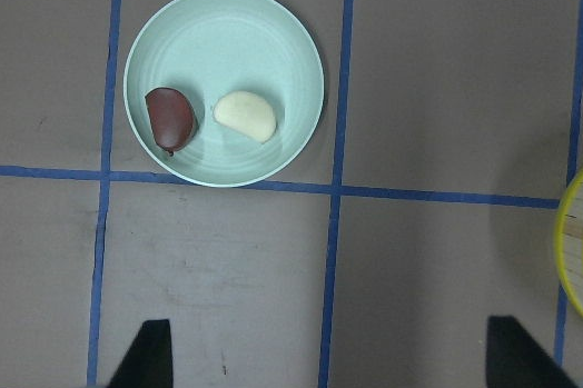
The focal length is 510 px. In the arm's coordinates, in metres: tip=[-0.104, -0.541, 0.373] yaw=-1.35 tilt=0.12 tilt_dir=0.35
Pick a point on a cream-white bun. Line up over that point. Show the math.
Cream-white bun: at (246, 116)
Going straight down, the gripper lands at: (303, 205)
Error right in the picture ≈ -0.056 m
Error up in the picture ≈ 0.090 m
Picture right, in the arm's axes = (cos(yaw), sin(yaw)) = (cos(-1.35), sin(-1.35)) = (0.219, -0.976)
Picture up, in the arm's axes = (-sin(yaw), cos(yaw)) = (0.976, 0.219)
Move = error right × picture right + error up × picture up = -0.056 × (0.219, -0.976) + 0.090 × (0.976, 0.219) = (0.076, 0.074) m
New position = tip + move = (-0.104, -0.541) + (0.076, 0.074) = (-0.028, -0.467) m
Distance to move = √(0.076² + 0.074²) = 0.106 m
Already lined up (within 0.02 m)? 0.106 ≥ 0.02, so no
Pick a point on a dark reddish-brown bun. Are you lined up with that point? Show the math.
Dark reddish-brown bun: at (173, 120)
Going straight down, the gripper lands at: (303, 205)
Error right in the picture ≈ -0.128 m
Error up in the picture ≈ 0.087 m
Picture right, in the arm's axes = (cos(yaw), sin(yaw)) = (cos(-1.35), sin(-1.35)) = (0.219, -0.976)
Picture up, in the arm's axes = (-sin(yaw), cos(yaw)) = (0.976, 0.219)
Move = error right × picture right + error up × picture up = -0.128 × (0.219, -0.976) + 0.087 × (0.976, 0.219) = (0.057, 0.144) m
New position = tip + move = (-0.104, -0.541) + (0.057, 0.144) = (-0.047, -0.397) m
Distance to move = √(0.057² + 0.144²) = 0.155 m
Lined up (within 0.02 m)? 0.155 ≥ 0.02, so no
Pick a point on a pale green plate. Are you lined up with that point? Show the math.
Pale green plate: at (227, 21)
Going straight down, the gripper lands at: (303, 205)
Error right in the picture ≈ -0.078 m
Error up in the picture ≈ 0.193 m
Picture right, in the arm's axes = (cos(yaw), sin(yaw)) = (cos(-1.35), sin(-1.35)) = (0.219, -0.976)
Picture up, in the arm's axes = (-sin(yaw), cos(yaw)) = (0.976, 0.219)
Move = error right × picture right + error up × picture up = -0.078 × (0.219, -0.976) + 0.193 × (0.976, 0.219) = (0.171, 0.118) m
New position = tip + move = (-0.104, -0.541) + (0.171, 0.118) = (0.067, -0.423) m
Distance to move = √(0.171² + 0.118²) = 0.208 m
Lined up (within 0.02 m)? 0.208 ≥ 0.02, so no
